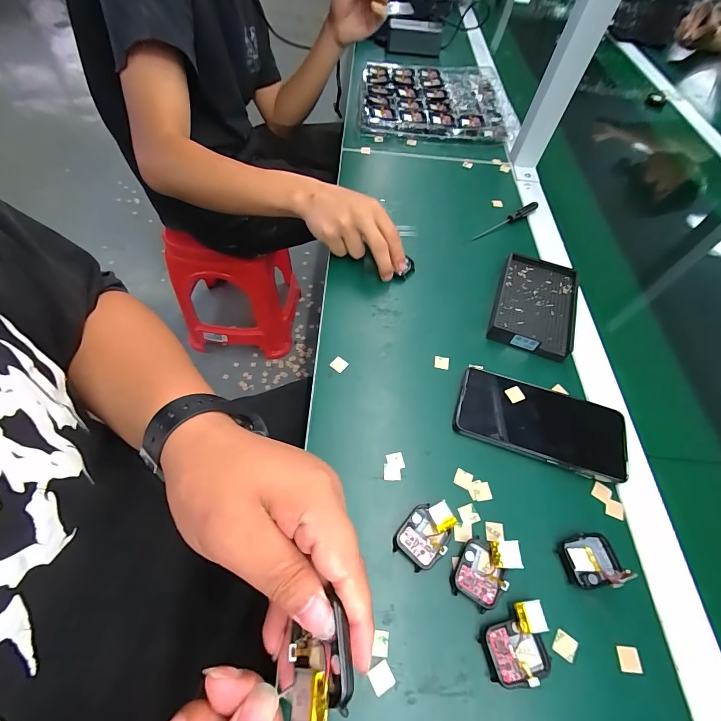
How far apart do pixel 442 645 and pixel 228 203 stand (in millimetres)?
547

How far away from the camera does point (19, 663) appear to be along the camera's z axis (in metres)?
0.181

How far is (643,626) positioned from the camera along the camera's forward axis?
28.3 cm

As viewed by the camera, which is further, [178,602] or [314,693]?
[178,602]

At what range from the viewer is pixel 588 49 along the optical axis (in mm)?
484

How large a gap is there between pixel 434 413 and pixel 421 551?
0.131 meters

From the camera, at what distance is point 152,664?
0.848 ft

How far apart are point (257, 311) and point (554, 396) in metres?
0.882

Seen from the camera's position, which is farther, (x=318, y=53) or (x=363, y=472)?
(x=318, y=53)

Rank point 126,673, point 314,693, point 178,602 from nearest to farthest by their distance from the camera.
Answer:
point 314,693, point 126,673, point 178,602

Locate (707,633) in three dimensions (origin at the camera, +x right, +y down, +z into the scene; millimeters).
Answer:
(270, 213, 277)

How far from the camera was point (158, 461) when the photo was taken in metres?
0.202

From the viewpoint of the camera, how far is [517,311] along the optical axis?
43.3 cm

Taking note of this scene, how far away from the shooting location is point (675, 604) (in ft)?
0.945

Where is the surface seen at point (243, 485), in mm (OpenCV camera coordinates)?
(-57, 61, 171)

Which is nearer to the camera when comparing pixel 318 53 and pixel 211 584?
pixel 211 584

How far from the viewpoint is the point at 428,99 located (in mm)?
691

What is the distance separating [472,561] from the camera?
0.292 m

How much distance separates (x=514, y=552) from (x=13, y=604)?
322 mm

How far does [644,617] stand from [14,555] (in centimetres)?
43.2

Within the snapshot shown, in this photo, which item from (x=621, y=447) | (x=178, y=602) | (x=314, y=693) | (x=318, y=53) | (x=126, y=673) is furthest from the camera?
(x=318, y=53)

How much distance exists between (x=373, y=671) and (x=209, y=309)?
1352mm

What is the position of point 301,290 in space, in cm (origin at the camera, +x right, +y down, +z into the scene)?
(-22.9, -27.1, 138.0)
